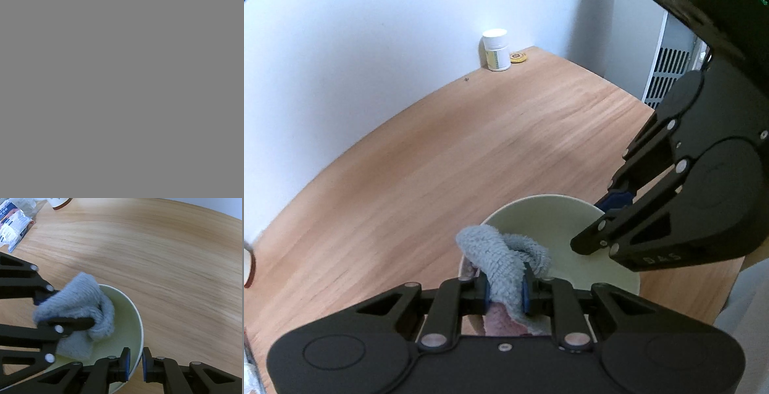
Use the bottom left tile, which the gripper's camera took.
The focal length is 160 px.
Determine whether point (125,260) is positioned at a distance of less than 60 cm from the camera. (Y/N)
Answer: Y
What's the range from the camera to the worktop at (204,285)?
Answer: approx. 20.5 cm
Measure the pale green bowl at (130,320) to the worktop at (204,285), straight line.
Answer: approx. 12.4 cm
